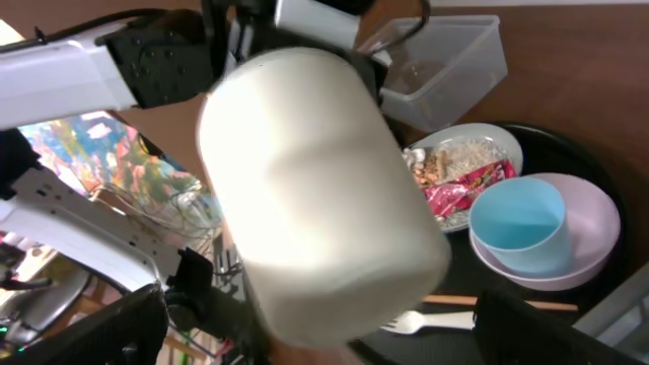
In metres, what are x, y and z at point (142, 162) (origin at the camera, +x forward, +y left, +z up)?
(2.090, 1.141, 0.123)

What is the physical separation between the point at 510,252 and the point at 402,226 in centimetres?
23.2

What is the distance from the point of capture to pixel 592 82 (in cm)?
43.7

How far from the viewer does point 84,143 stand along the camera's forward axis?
6.447 feet

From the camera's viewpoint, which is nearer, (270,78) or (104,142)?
(270,78)

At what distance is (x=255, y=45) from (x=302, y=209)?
0.124 m

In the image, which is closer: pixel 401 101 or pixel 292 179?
pixel 292 179

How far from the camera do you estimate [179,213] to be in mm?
2309

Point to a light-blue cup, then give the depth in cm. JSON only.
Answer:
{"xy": [517, 223], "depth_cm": 30.9}

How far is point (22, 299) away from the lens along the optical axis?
1289 millimetres

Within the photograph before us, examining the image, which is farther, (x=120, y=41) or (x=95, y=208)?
(x=95, y=208)

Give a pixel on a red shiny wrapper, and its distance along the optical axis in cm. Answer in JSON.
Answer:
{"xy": [466, 188], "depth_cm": 40.6}

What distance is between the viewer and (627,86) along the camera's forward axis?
1.322 feet

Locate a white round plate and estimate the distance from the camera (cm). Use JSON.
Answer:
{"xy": [445, 142], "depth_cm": 50.5}

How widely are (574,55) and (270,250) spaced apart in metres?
0.597

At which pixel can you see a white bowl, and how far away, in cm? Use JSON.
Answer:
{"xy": [587, 219], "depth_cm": 30.6}

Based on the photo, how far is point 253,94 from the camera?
100 mm

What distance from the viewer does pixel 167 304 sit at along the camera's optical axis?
1.386 ft

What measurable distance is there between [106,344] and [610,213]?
36.0 centimetres

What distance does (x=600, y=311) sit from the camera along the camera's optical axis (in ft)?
0.659

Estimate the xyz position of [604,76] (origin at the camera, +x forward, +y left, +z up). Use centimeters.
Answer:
(43.2, -37.5, 14.0)
